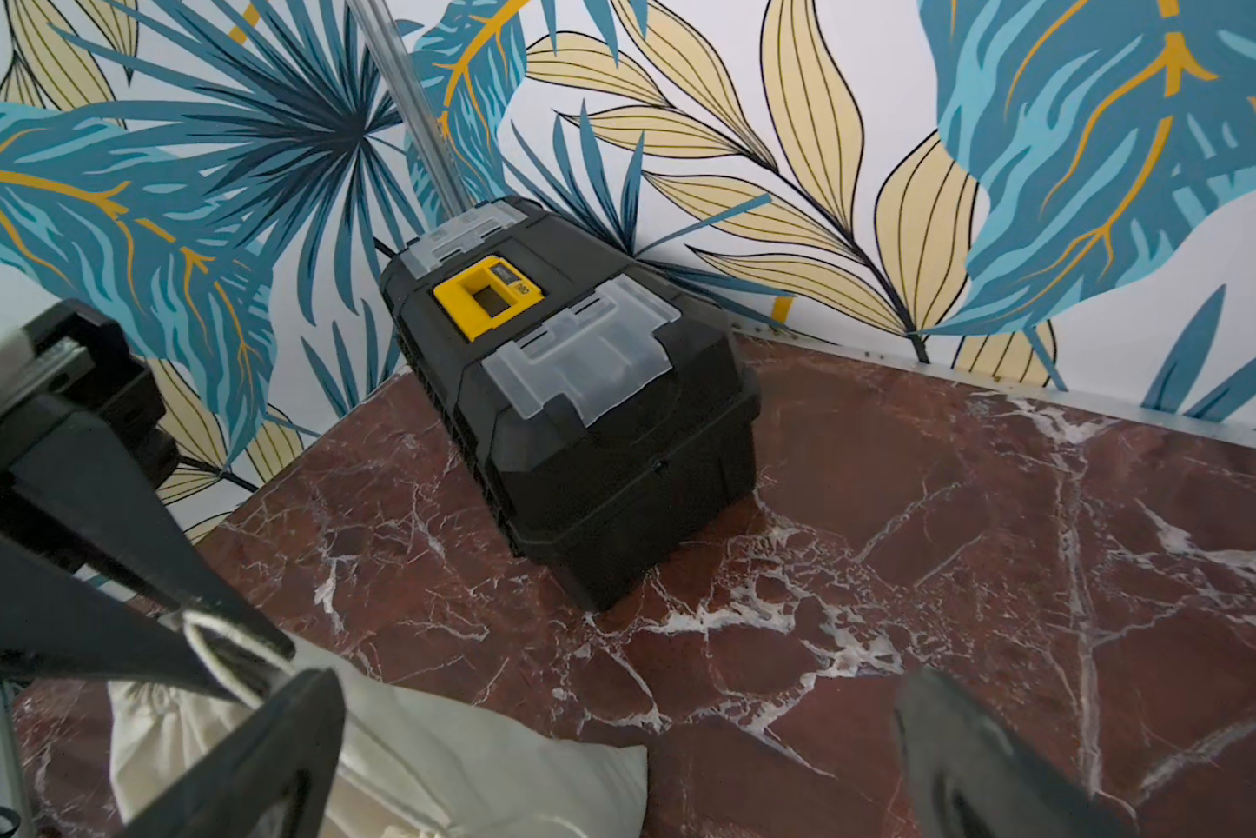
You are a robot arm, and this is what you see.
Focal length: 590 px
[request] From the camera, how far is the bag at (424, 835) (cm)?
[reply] 19.0 cm.
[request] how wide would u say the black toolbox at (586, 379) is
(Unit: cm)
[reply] 21.7 cm.
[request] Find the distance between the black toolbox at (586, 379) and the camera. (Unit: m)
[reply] 0.383 m.
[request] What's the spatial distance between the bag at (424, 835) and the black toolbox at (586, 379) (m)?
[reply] 0.239 m.
